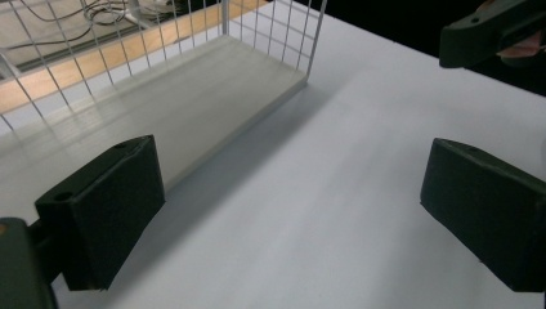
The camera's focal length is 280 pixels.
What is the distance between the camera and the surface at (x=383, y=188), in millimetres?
284
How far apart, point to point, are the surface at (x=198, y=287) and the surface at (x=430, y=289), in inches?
7.2
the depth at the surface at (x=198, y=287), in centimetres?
20.4
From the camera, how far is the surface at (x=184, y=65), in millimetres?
361
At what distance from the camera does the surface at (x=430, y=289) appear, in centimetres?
22.3
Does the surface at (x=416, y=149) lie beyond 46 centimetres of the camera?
no
